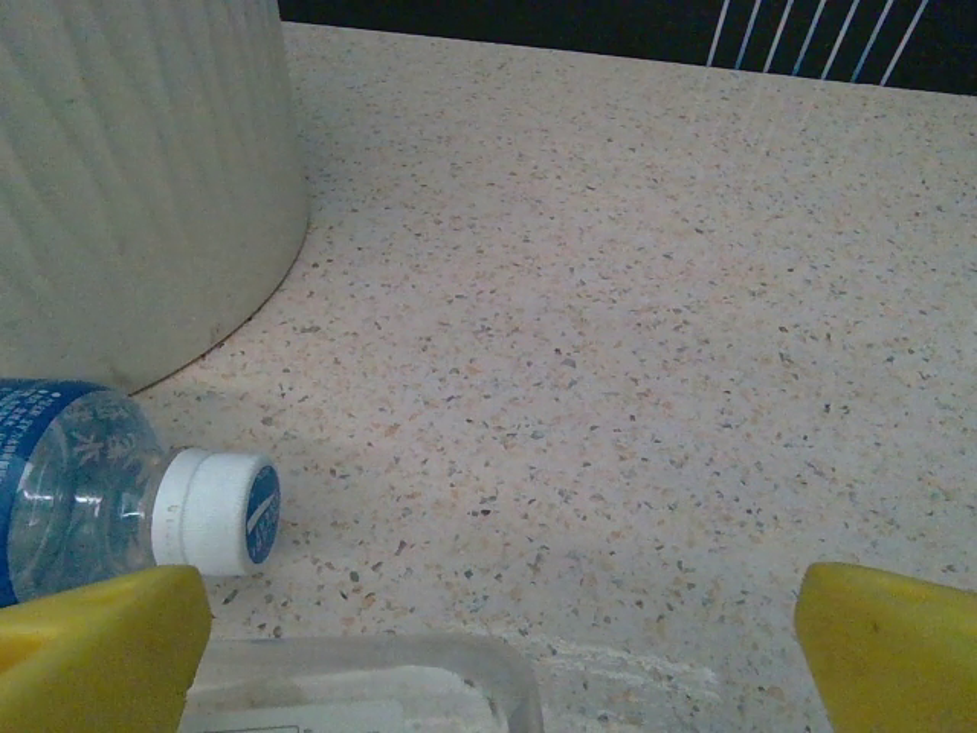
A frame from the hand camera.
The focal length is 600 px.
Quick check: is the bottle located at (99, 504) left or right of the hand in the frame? left
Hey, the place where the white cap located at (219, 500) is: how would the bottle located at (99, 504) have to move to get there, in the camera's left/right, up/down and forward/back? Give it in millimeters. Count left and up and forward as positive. [-28, 1, 0]
